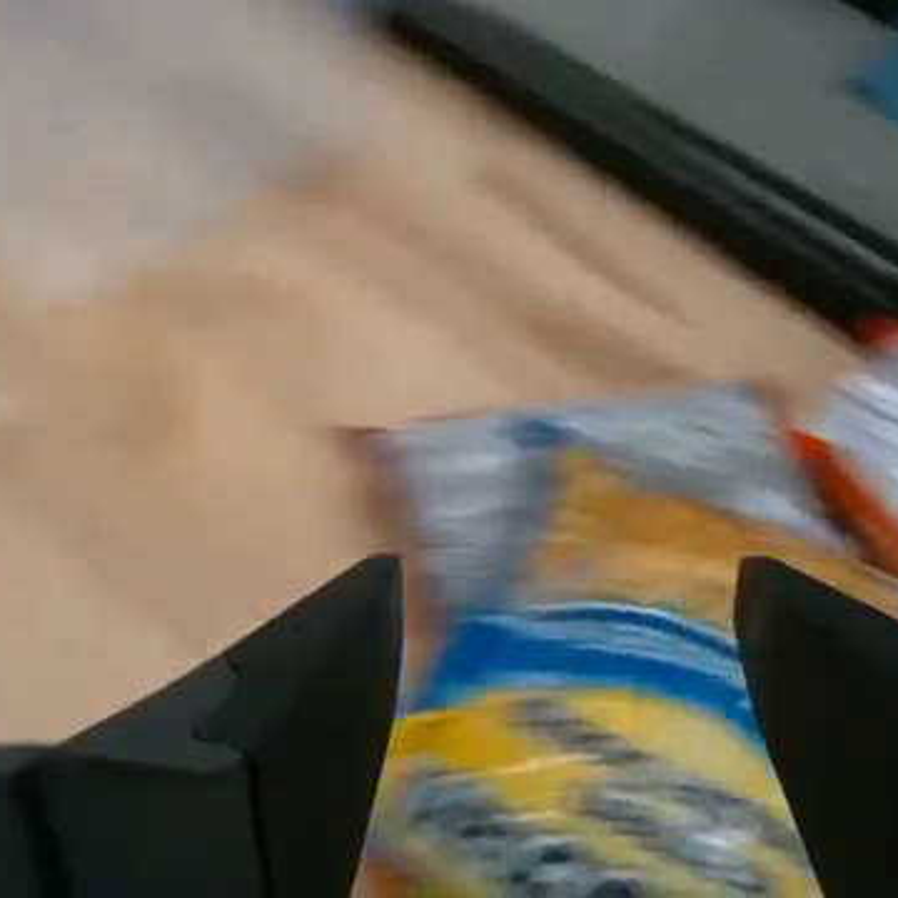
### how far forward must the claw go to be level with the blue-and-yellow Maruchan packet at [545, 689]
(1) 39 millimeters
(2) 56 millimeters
(2) 56 millimeters

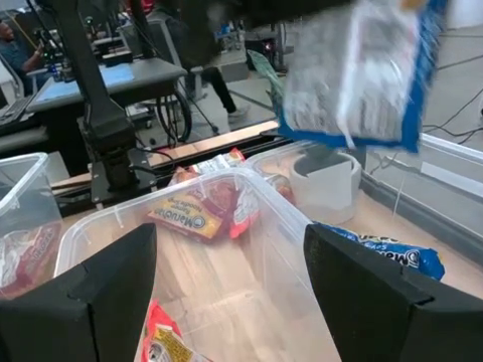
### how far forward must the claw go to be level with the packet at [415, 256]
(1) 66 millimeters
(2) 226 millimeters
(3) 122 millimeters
(3) 122 millimeters

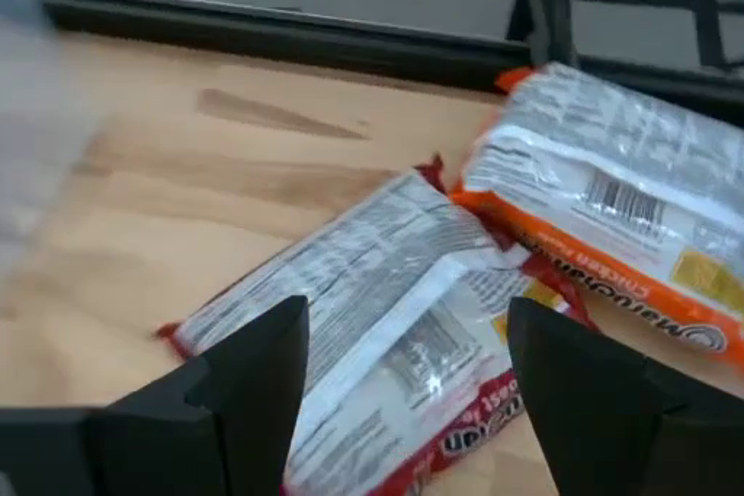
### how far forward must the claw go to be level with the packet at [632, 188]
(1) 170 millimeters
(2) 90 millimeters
(2) 90 millimeters

